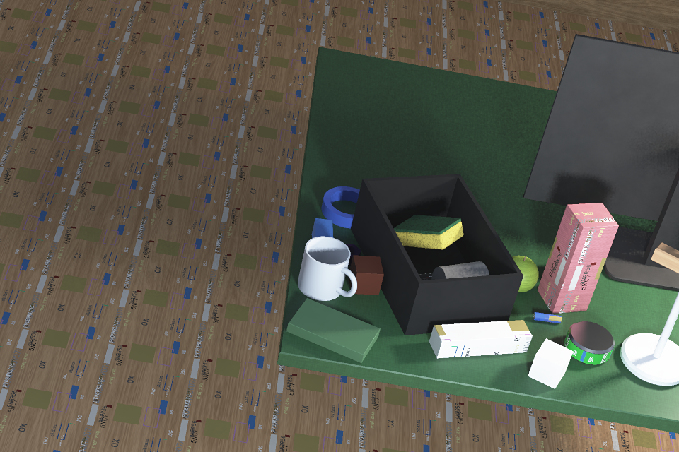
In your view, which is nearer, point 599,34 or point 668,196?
point 668,196

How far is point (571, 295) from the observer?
8.674 feet

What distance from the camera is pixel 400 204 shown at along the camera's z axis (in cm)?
274.3

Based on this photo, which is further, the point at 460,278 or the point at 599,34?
the point at 599,34

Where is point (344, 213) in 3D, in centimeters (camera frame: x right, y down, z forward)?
(1.0, -2.3, 274.8)

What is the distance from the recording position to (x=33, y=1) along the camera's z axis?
4.67m

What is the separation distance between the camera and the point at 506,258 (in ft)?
8.46

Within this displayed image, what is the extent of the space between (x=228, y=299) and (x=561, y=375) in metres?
1.37

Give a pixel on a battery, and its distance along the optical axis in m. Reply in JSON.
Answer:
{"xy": [547, 318], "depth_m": 2.630}

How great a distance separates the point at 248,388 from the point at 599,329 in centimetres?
111.1

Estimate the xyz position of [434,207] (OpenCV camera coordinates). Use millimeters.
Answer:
(183, -35, 2777)

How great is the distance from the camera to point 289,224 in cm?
398.3

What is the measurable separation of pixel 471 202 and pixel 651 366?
0.44 m

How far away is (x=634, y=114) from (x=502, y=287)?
0.41 metres

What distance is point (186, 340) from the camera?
3542mm

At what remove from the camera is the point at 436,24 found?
504.2cm

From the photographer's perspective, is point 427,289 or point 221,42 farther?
point 221,42

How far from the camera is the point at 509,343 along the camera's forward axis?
253.3 centimetres
